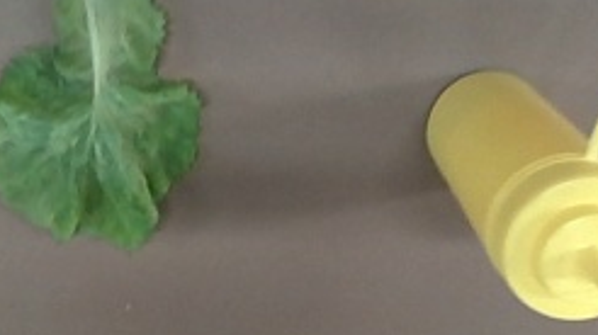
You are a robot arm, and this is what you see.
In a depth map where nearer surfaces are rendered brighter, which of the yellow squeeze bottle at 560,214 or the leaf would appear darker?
the leaf
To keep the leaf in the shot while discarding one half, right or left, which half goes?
right
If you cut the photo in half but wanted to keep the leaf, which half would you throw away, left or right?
right
